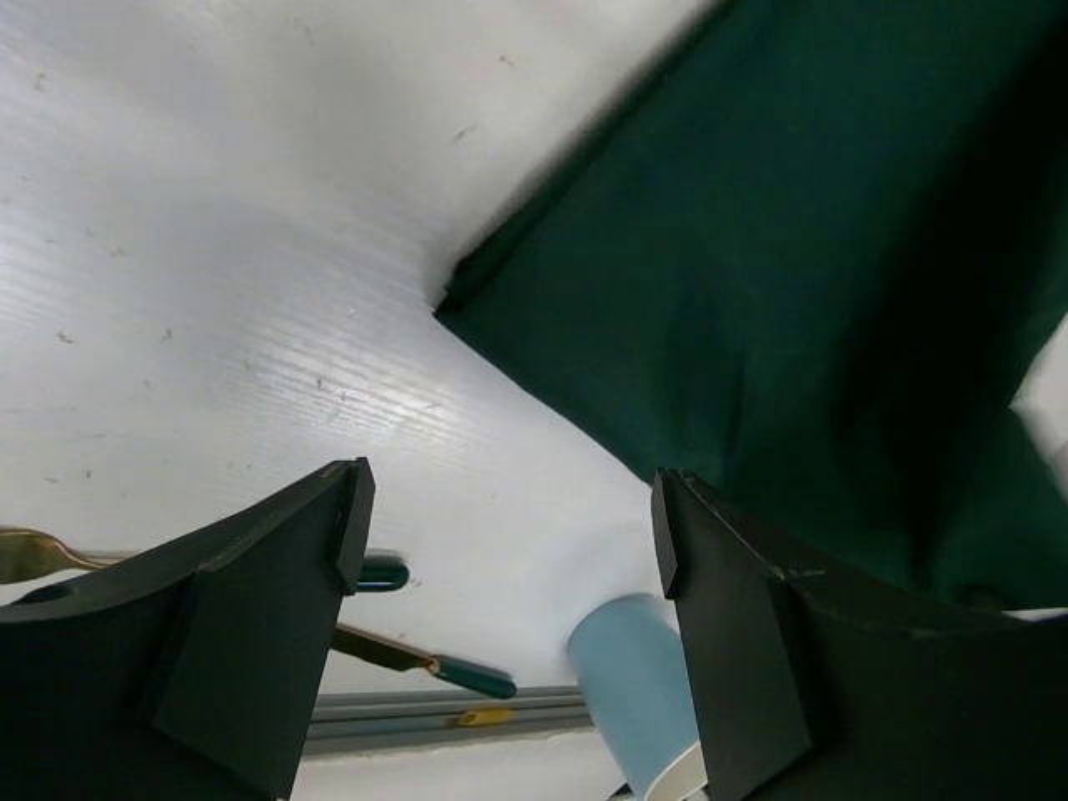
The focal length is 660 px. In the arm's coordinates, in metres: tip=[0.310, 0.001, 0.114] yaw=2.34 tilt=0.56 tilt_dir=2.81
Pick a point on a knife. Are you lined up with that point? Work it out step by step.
Knife: at (391, 654)
Where the gripper would land: (367, 294)
Error right in the image: about -0.018 m, after correcting for the viewing angle (in raw pixels, the point is right of the landing spot)
Error up in the image: about -0.205 m
Image right, in the arm's axes = (cos(yaw), sin(yaw)) = (cos(2.34), sin(2.34)) = (-0.696, 0.718)
Image up, in the arm's axes = (-sin(yaw), cos(yaw)) = (-0.718, -0.696)
Move = error right * image right + error up * image up = -0.018 * (-0.696, 0.718) + (-0.205) * (-0.718, -0.696) = (0.160, 0.130) m
Target = tip + move = (0.310, 0.001) + (0.160, 0.130) = (0.470, 0.131) m
Distance to move = sqrt(0.160^2 + 0.130^2) = 0.206 m
Lined up (within 0.02 m)? 0.206 >= 0.02, so no
